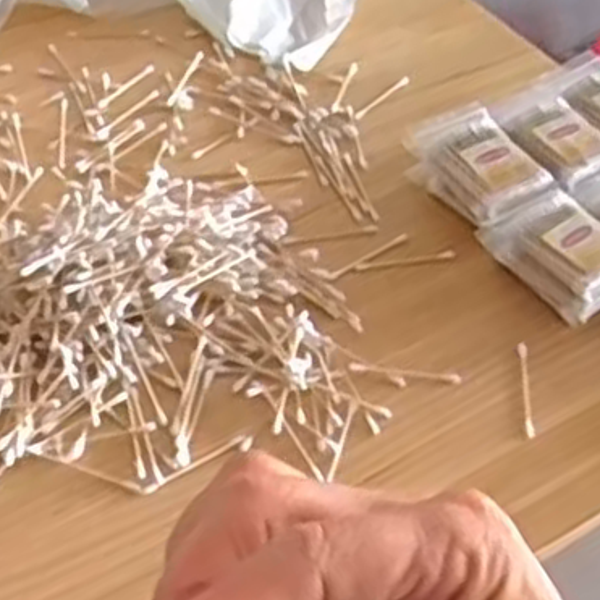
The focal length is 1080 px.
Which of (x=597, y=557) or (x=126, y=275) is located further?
(x=597, y=557)

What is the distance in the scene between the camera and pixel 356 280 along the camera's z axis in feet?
2.547

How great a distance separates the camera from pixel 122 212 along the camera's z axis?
0.735 m

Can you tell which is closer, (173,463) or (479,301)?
(173,463)

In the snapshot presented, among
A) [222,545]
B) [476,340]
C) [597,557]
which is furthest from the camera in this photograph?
[597,557]

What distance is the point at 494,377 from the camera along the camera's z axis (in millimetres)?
741

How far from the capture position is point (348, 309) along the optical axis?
0.758 meters

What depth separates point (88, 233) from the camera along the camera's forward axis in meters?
0.709

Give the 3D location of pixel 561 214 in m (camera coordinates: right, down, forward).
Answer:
(0.180, -0.060, 0.768)

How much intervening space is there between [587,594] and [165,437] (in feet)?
2.264

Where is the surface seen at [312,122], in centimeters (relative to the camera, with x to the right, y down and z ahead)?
(1.0, -14.4, 87.7)

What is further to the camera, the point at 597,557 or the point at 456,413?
the point at 597,557

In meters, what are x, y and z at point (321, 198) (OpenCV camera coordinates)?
(0.016, -0.078, 0.826)

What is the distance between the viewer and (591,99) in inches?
32.85

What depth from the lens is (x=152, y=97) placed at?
2.892 feet

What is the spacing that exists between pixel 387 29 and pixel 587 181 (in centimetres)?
25.9

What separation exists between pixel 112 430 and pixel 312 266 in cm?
18.8

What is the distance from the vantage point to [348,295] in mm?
766

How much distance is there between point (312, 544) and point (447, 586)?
1.22 inches

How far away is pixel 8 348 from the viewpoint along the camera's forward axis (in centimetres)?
70.2

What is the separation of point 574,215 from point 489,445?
175 millimetres

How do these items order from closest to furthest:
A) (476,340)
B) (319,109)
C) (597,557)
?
(476,340), (319,109), (597,557)

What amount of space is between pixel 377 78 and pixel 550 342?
0.287 metres
